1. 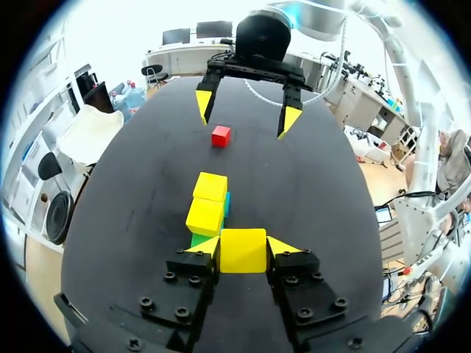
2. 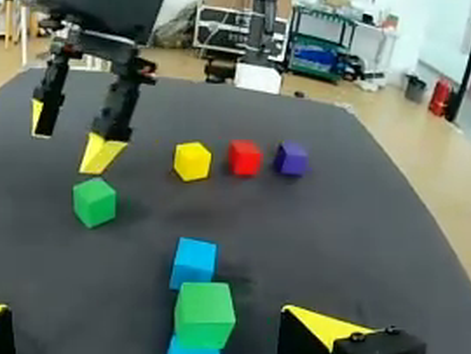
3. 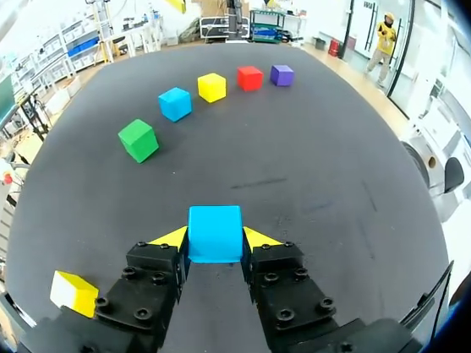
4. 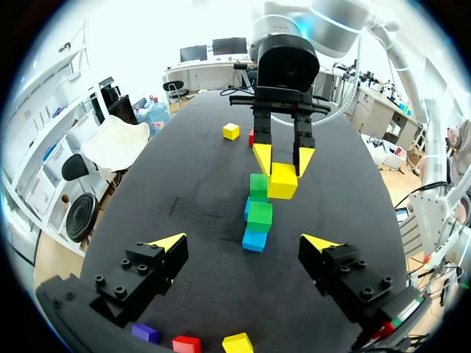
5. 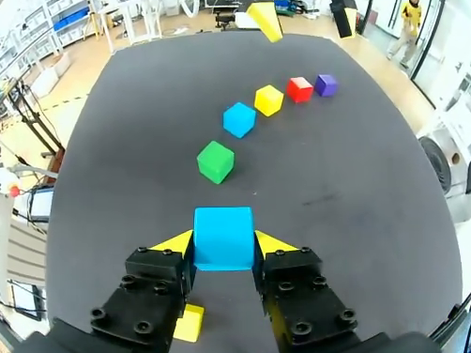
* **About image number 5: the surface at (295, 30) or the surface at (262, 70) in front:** The surface at (262, 70)
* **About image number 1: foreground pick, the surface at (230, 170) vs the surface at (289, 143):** The surface at (230, 170)
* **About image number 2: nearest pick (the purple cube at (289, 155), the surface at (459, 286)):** The surface at (459, 286)
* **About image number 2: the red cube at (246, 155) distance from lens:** 43.9 centimetres
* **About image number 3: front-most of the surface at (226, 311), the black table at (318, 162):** The surface at (226, 311)
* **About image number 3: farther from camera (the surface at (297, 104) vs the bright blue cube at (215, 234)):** The surface at (297, 104)
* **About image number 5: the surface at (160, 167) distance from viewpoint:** 23.4 centimetres
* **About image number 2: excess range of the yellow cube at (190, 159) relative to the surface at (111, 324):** 16.9 centimetres
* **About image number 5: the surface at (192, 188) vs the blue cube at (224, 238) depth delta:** 13.0 centimetres
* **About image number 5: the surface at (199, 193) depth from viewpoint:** 22.1 centimetres
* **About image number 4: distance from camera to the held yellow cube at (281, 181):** 16.8 centimetres
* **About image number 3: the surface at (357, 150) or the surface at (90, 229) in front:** The surface at (90, 229)
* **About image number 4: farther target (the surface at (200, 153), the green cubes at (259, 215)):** The surface at (200, 153)
